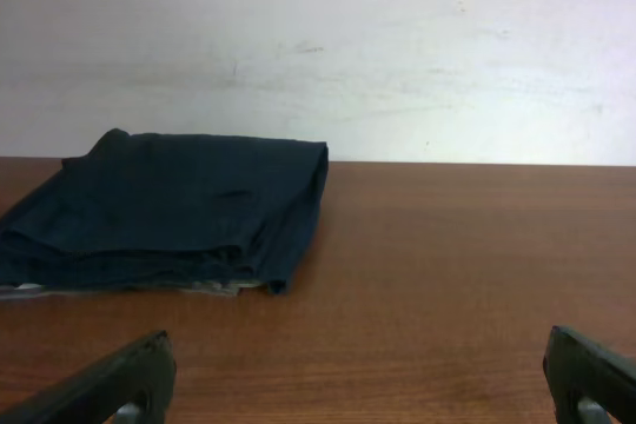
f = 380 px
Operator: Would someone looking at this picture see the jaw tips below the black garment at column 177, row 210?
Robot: yes
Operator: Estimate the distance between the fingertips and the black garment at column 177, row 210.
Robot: 33.8 centimetres
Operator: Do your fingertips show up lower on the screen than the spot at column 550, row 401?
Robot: no
